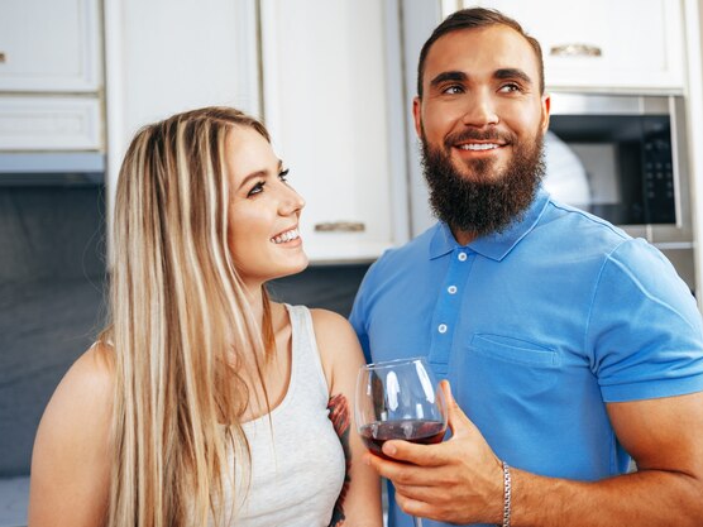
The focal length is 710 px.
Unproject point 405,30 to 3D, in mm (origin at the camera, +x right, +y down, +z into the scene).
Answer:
(177, -764, 2344)

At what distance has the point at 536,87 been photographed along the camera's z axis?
1.35 metres

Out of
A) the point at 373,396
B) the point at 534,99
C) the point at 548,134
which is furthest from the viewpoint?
the point at 548,134

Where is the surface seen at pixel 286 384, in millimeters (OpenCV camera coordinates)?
(-119, 222, 1309)

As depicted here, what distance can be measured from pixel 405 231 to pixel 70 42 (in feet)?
3.87

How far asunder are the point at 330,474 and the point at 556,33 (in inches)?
60.4

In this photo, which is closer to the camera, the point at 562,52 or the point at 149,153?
the point at 149,153

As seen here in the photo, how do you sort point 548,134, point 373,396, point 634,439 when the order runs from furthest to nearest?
point 548,134, point 634,439, point 373,396

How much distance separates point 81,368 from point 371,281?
633 mm

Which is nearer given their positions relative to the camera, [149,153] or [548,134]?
[149,153]

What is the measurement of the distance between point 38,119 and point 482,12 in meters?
1.39

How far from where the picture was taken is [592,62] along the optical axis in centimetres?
213

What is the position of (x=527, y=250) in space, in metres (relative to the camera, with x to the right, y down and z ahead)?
(0.32, -0.02, 1.27)

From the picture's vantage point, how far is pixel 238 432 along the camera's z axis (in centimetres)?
122

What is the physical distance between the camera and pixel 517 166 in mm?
1311

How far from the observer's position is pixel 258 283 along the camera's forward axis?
1360mm

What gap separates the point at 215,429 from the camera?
3.97 feet

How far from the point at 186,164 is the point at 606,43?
58.0 inches

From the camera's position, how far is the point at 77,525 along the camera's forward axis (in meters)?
1.14

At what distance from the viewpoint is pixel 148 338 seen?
1248 millimetres

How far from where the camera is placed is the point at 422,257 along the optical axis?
145 cm

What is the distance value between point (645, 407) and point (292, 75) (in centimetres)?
161

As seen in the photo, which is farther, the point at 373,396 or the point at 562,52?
the point at 562,52
